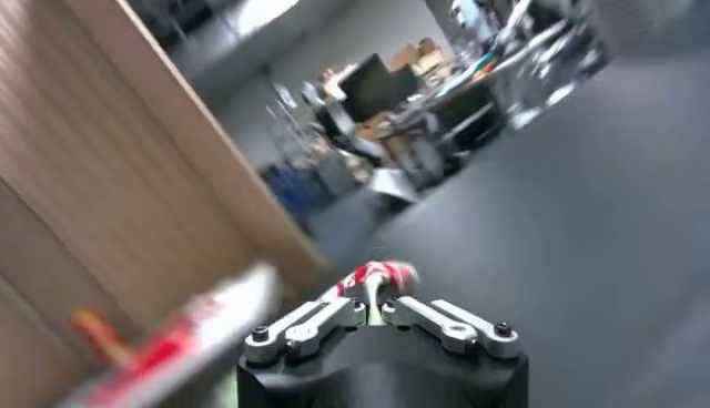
- What's the range from the camera to the spot at (x=215, y=161), in centimetres? Roughly is fine.
- 114 centimeters
- the spot at (x=233, y=92) further than 600 centimeters from cam
Yes or no?
- yes
- Give me the range from the camera to the spot at (x=263, y=220). Use centimetres. Roughly is fine.
- 117 centimeters
